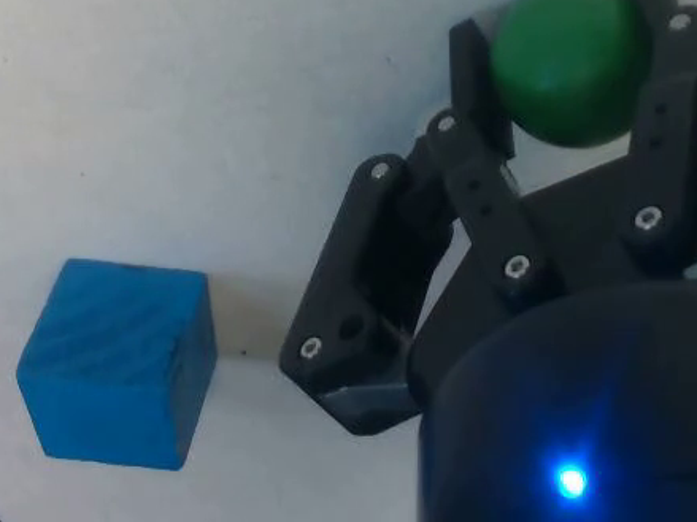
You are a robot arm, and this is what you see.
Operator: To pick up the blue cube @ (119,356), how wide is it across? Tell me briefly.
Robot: 7.1 centimetres
